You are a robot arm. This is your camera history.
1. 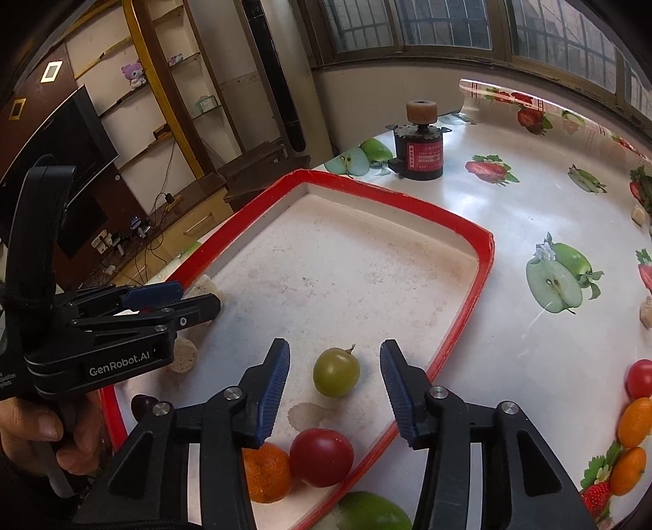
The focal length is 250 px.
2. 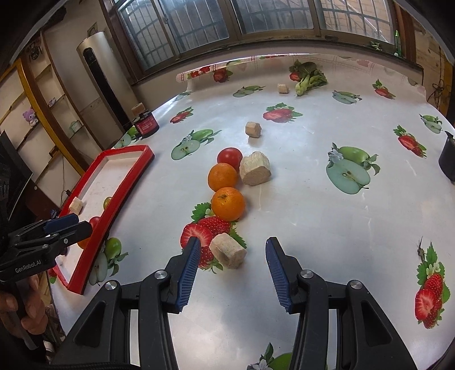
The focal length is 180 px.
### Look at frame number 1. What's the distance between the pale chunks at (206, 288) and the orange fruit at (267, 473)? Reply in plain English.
Going straight from the pale chunks at (206, 288) to the orange fruit at (267, 473) covers 138 millimetres.

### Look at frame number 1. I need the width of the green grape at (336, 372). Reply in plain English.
The green grape at (336, 372) measures 27 millimetres across.

